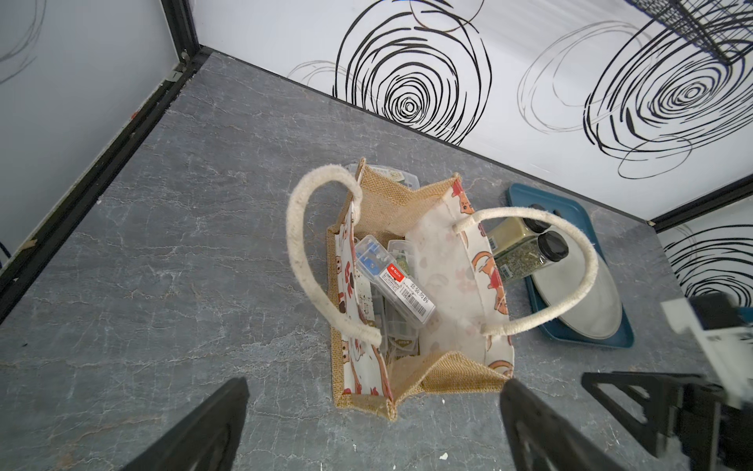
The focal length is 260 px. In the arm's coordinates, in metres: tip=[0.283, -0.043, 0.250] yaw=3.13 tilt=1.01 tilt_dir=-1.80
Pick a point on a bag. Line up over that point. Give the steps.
Bag: pixel (464, 360)
Where the gripper would land: (304, 390)
Offset right in the picture ≈ 0.113 m
Offset up in the picture ≈ 0.020 m
Picture right, in the arm's axes = (cos(yaw), sin(yaw)) = (cos(3.13), sin(3.13)) = (-1.000, 0.012)
Picture up, in the arm's axes = (-sin(yaw), cos(yaw)) = (-0.012, -1.000)
Move = offset right × picture right + offset up × picture up = 0.113 × (-1.000, 0.012) + 0.020 × (-0.012, -1.000) = (-0.113, -0.019) m
Goal = tip + move = (0.283, -0.043) + (-0.113, -0.019) = (0.170, -0.062) m
Distance to move = √((-0.113)² + (-0.019)²) = 0.115 m
Already lined up (within 0.02 m)? 0.115 ≥ 0.02, so no
